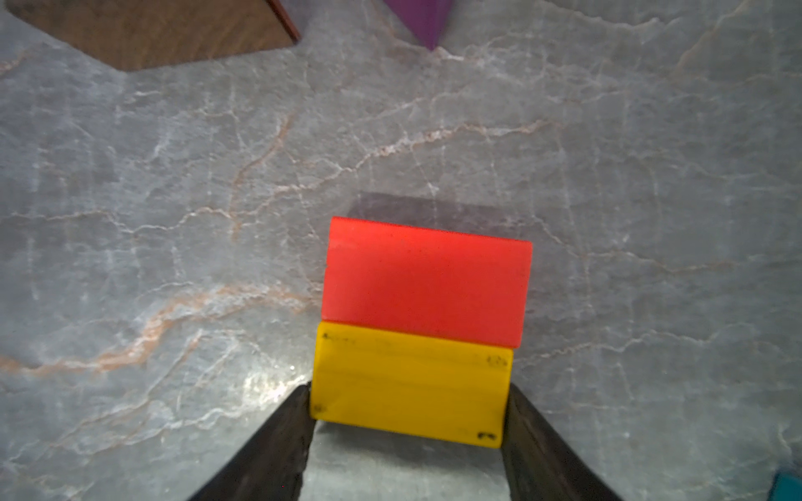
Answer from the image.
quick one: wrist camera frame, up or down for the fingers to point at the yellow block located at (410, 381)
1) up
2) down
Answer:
1
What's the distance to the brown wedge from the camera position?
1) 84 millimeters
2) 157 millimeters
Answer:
1
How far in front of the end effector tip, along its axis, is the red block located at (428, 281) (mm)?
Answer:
5 millimeters
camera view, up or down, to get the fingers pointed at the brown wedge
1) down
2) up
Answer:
2
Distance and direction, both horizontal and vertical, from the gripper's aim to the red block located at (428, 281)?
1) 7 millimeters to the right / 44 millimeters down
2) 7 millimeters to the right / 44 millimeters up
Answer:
2
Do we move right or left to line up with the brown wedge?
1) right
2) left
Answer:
2
